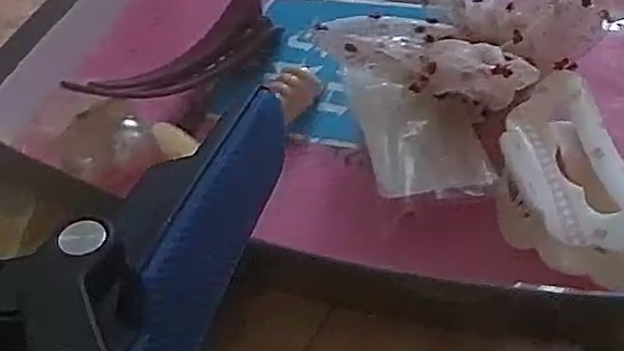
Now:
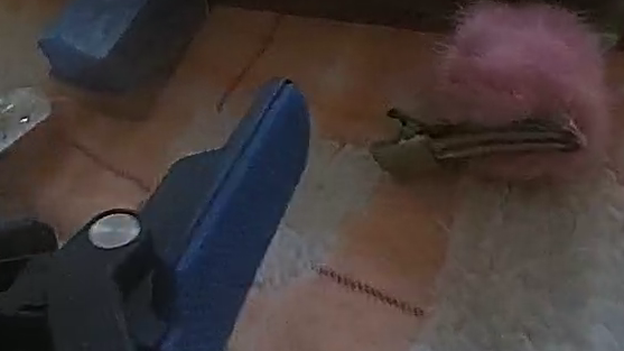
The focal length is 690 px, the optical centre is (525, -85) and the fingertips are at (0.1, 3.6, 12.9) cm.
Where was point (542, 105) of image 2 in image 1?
out of view
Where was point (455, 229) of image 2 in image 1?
out of view
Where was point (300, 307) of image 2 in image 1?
out of view
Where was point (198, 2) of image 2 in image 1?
[249, 290]
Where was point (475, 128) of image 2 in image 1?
out of view
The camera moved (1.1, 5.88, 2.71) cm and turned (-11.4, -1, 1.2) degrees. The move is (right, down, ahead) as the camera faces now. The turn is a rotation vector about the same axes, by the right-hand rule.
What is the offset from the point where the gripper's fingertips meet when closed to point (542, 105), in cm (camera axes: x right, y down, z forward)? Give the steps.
Match in image 1: out of view, so can't triangulate
Depth ≈ 12.4 cm
Right of the camera = (x − centre x) × depth / focal length = (542 − 525) × 12.4 / 690 = 0.3 cm
Down from the camera = (y − centre y) × depth / focal length = (105 − (-85)) × 12.4 / 690 = 3.4 cm
From the fingertips = (right, down, depth) − fingertips = (0.3, 3.4, 12.4) − (0.1, 3.6, 12.9) = (0.2, -0.2, -0.5) cm
Between the fingers? yes
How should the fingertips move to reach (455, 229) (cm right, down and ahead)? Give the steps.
Match in image 1: out of view, so can't triangulate
Depth ≈ 12.9 cm
Right of the camera ≈ -1.4 cm
Down from the camera ≈ 6.4 cm
From the fingertips = (right, down, depth) − fingertips = (-1.4, 6.4, 12.9) − (0.1, 3.6, 12.9) = (-1.5, 2.8, 0.0) cm
Between the fingers? no
